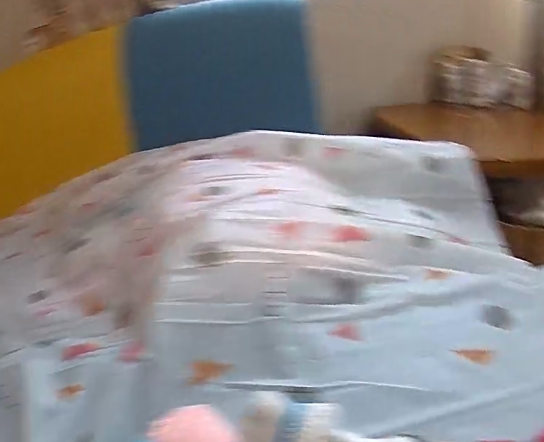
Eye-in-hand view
Compute the depth of pixel (399, 276) in camera coordinates. A rough figure will do.
44 cm

Depth to pixel (363, 1), please. A rough figure will do.
110 cm

From the camera's viewpoint, is pixel (375, 429) closer in than pixel (116, 249)? (yes/no)
yes

Depth estimate for pixel (452, 106), please. A rough figure will do.
114 cm

What's the range from the camera to pixel (430, 424)? A rough figure will do.
27 cm

